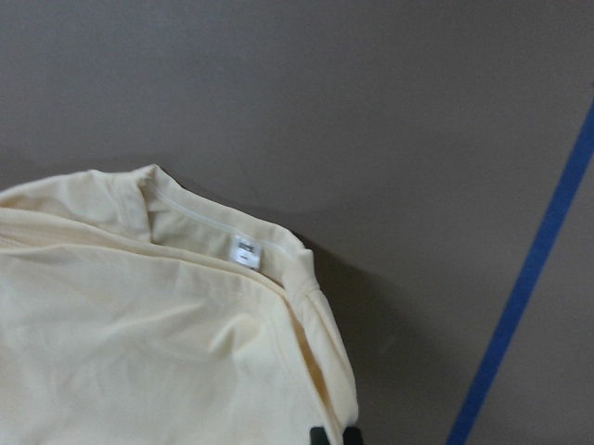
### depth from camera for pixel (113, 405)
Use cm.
Approx. 29.0 cm

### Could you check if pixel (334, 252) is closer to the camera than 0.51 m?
Yes

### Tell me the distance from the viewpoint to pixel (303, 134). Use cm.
Approx. 25.3 cm

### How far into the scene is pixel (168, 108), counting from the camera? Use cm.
Approx. 26.8 cm

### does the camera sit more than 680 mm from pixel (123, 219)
No

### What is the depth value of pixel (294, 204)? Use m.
Approx. 0.260 m

